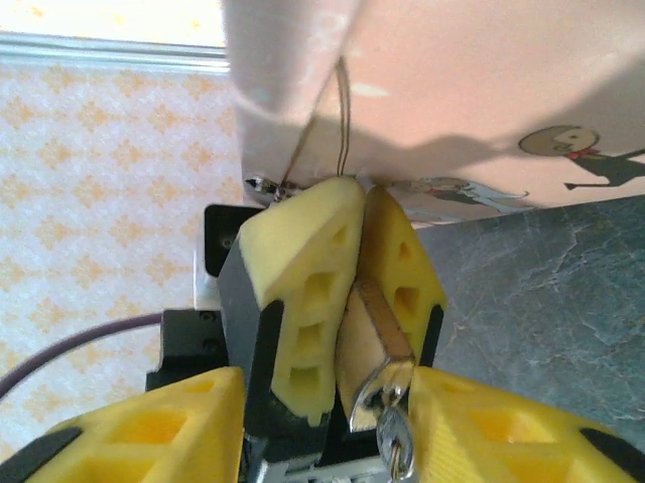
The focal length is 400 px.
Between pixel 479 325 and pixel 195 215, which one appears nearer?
pixel 479 325

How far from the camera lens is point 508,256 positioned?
0.19m

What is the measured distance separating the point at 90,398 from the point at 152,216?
0.32 meters

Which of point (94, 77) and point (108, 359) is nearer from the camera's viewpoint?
point (108, 359)

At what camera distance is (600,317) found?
0.14m

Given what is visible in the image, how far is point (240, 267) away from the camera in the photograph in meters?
0.11

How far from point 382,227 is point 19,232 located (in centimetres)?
77.5

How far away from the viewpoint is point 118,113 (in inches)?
28.43

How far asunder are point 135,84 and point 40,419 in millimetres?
602

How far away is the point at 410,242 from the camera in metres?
0.11

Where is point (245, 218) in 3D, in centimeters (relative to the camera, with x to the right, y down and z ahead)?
(-4.0, -1.0, 19.6)

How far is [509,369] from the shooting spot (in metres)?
0.19

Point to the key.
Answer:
[397, 448]

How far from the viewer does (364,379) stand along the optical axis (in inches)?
3.60

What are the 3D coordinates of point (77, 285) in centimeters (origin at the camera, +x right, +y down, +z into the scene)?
(-42.8, 8.1, 67.0)

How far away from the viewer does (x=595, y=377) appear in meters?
0.14

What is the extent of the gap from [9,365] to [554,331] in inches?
31.12

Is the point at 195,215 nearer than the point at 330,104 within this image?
No
